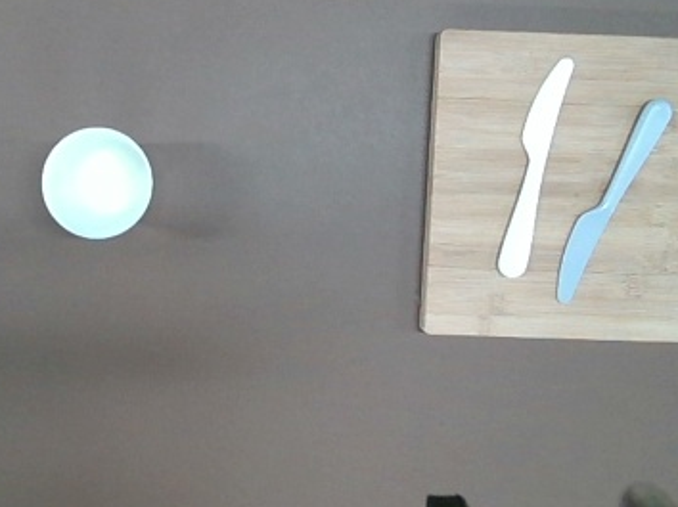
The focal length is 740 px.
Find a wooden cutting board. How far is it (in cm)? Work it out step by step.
Position in the image: (661, 282)
Edge pixels: (635, 339), (647, 39)
Size in pixels = sqrt((647 - 635)**2 + (339 - 39)**2) = 300 px
True size ~ 23.7 cm
Distance = focal length * true size / size in pixels = 740 * 23.7 / 300 = 58.5 cm
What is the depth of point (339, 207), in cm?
59.0
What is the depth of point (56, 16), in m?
0.574
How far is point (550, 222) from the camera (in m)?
0.580
